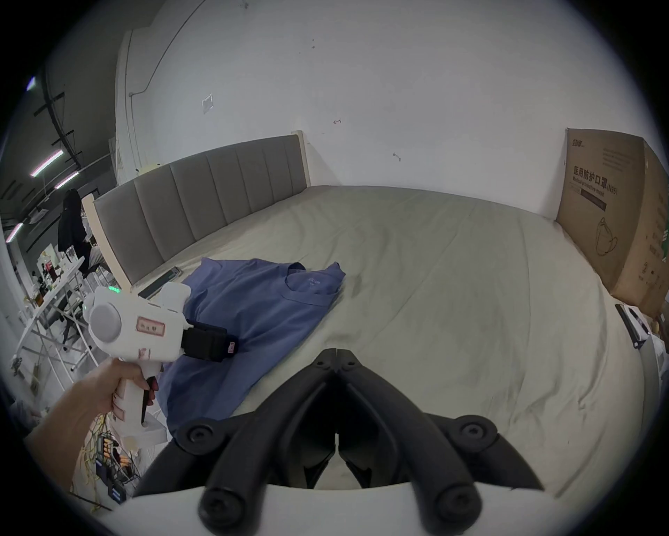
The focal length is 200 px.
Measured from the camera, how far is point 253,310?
0.317m

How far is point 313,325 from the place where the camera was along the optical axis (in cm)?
29.3

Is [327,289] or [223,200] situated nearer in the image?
[327,289]

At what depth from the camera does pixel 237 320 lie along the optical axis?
0.297m

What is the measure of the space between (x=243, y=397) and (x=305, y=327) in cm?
13.5

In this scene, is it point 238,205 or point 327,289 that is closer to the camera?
point 327,289

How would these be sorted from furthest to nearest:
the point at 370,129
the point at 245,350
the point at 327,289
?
the point at 370,129
the point at 327,289
the point at 245,350

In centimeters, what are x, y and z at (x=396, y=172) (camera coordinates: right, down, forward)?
(33.6, -51.5, 95.4)

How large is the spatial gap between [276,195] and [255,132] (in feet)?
2.408

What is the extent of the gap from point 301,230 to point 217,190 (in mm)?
475

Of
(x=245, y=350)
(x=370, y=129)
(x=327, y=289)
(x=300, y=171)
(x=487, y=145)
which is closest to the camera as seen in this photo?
(x=245, y=350)

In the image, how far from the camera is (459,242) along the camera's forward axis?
447mm

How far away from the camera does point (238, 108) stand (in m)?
1.145

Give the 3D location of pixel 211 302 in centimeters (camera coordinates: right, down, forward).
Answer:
(-23.0, 6.3, 32.2)

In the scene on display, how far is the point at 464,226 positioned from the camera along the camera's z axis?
0.520 metres

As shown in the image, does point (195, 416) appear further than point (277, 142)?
No

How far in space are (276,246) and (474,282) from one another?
488 mm

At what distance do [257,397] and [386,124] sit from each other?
115.7cm

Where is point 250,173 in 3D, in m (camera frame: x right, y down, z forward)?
(-0.407, -0.458, 0.839)

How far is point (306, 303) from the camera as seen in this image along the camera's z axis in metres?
0.327

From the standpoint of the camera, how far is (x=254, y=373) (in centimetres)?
22.8

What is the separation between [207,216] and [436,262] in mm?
845

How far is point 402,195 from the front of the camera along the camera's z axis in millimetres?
835
